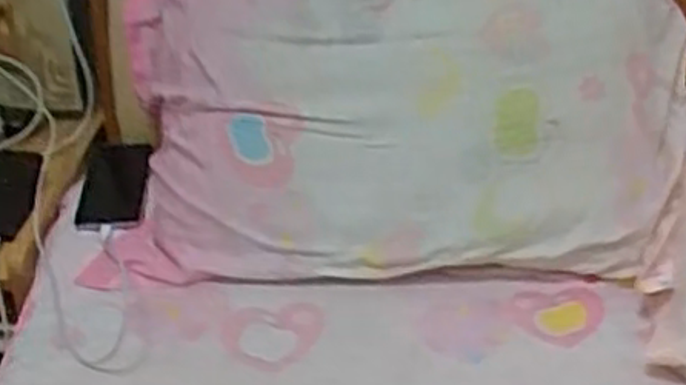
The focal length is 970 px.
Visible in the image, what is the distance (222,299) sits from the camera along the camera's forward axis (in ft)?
3.516

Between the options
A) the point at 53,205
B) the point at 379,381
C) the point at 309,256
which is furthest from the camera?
the point at 53,205

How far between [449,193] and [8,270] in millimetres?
527

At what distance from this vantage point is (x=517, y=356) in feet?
3.291

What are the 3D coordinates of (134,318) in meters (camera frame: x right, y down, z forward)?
(-0.221, 0.134, 1.040)

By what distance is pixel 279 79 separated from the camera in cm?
110.4

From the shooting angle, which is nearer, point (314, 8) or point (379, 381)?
point (379, 381)

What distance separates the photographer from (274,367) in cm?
98.9

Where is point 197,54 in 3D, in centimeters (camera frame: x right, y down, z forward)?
(-16.7, -15.9, 114.7)

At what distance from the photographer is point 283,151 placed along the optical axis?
1.082 m

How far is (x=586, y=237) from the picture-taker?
3.481 feet

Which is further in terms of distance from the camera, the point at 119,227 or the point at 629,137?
the point at 119,227

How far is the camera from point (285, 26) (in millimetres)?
1138

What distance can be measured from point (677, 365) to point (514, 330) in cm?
17.6

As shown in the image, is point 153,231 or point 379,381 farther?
point 153,231

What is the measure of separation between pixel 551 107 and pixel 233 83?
1.194ft

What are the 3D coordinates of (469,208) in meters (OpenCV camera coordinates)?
(0.140, 0.018, 1.054)

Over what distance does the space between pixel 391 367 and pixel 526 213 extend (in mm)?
221

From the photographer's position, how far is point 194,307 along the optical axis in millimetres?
1056

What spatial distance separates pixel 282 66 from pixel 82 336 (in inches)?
14.45

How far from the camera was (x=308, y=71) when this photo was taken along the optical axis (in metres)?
1.090

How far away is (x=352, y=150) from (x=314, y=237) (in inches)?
4.17

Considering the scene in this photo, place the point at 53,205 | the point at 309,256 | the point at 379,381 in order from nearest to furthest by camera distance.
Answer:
1. the point at 379,381
2. the point at 309,256
3. the point at 53,205
